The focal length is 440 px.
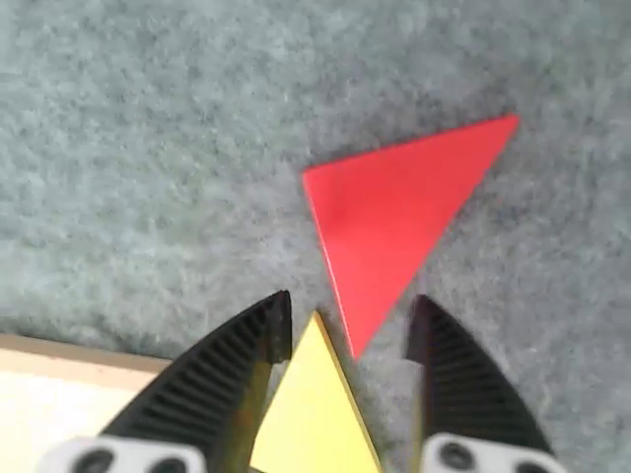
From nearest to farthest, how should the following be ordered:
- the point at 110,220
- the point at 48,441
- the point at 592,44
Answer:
the point at 592,44 → the point at 110,220 → the point at 48,441

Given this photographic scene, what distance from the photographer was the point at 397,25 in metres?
0.137

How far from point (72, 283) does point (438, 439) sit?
14.3 centimetres

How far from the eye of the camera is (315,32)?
0.138 meters

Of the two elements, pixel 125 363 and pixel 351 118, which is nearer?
pixel 351 118

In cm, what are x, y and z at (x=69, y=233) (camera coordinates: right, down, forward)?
(-9.0, -0.1, 15.8)

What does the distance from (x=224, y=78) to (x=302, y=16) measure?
3.1cm

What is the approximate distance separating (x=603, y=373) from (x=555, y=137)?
91mm

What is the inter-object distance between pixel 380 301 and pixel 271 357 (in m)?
0.057

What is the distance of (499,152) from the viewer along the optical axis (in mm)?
146

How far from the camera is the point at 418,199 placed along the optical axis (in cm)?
15.0

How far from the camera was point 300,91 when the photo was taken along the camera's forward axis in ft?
0.469

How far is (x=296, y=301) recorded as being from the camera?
6.41 inches

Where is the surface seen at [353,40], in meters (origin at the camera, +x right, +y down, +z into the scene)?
(0.009, -0.061, 0.138)

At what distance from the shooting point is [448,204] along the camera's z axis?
150mm

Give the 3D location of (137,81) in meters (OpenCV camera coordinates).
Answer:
(-0.060, -0.050, 0.144)

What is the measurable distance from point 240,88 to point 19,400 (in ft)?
0.492

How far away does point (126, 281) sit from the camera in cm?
16.3

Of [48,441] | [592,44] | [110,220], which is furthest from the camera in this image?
[48,441]

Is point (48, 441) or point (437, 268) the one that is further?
point (48, 441)

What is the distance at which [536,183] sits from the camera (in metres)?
0.148

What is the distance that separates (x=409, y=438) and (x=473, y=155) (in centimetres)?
11.2
